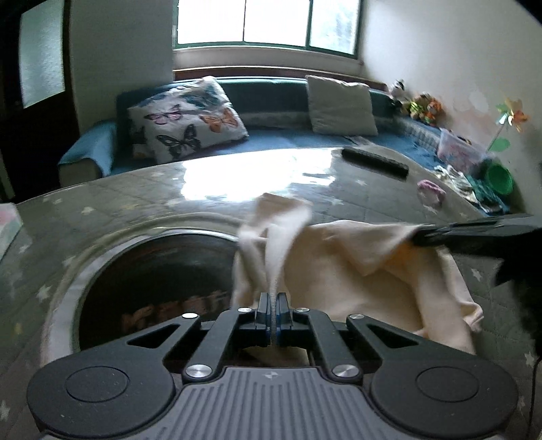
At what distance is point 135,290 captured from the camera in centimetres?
24.2

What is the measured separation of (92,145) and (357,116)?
183.3 cm

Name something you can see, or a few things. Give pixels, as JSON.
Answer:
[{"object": "cream garment", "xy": [342, 267]}]

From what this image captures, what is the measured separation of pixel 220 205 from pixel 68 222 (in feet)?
0.874

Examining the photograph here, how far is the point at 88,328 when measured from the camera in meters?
0.197

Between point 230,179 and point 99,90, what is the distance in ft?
5.619

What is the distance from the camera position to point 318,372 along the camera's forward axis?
62mm

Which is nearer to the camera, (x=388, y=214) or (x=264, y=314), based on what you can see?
(x=264, y=314)

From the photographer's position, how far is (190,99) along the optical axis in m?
1.304

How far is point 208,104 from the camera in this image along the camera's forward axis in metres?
1.342

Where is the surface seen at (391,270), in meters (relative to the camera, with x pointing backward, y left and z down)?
(-0.223, -0.114, 0.032)

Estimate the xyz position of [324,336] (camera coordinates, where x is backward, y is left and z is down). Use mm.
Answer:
(-81, -18, 34)

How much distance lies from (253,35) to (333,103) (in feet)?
4.058

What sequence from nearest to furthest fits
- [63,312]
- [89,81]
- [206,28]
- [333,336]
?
[333,336] → [63,312] → [89,81] → [206,28]

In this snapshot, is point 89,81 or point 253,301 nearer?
point 253,301

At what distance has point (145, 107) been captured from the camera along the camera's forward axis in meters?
1.207

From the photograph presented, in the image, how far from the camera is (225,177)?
0.431 metres

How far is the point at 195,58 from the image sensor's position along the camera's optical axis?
1.806 meters
